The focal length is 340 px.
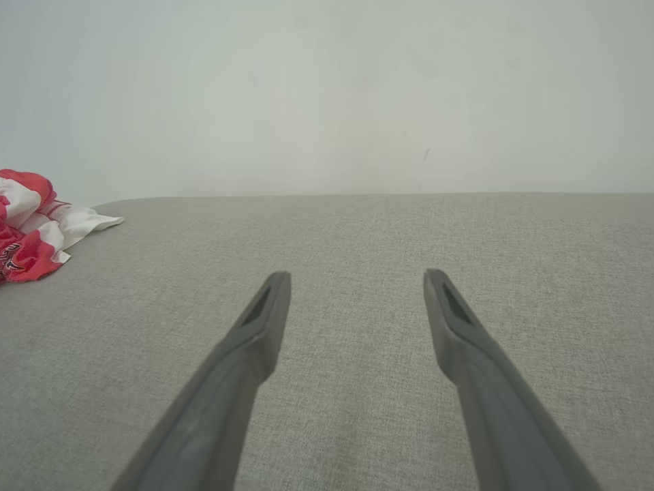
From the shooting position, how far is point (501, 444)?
2.20 inches

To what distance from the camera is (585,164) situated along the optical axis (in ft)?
1.455

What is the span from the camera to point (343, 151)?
584mm

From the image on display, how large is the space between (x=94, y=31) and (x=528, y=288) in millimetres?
817

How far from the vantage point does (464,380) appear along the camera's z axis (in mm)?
73

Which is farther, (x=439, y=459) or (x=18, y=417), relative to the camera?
(x=18, y=417)

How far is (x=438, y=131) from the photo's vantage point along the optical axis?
1.664ft

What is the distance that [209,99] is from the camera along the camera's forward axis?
63.6cm

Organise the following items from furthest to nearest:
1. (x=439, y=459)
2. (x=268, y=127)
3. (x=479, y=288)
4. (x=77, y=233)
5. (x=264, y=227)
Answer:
1. (x=268, y=127)
2. (x=77, y=233)
3. (x=264, y=227)
4. (x=479, y=288)
5. (x=439, y=459)

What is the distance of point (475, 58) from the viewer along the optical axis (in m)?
0.444

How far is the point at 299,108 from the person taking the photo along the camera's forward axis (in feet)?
1.894

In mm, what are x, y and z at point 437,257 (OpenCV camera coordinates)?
(92, 10, 271)

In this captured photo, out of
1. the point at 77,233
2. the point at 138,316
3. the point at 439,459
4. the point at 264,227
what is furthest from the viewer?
the point at 77,233

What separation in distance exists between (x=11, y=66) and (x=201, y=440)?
1.052m

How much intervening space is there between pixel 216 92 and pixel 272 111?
0.106 meters

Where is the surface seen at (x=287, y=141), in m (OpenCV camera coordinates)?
(-0.066, -0.182, 0.616)

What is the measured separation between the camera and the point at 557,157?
455 mm

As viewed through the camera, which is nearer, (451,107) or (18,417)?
(18,417)

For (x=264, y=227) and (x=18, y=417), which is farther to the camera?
(x=264, y=227)

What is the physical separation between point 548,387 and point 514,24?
44.9 cm

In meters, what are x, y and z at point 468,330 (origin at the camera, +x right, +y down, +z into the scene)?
(0.036, 0.022, 0.081)

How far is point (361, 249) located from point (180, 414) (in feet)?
0.809

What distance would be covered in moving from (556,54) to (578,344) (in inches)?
15.90
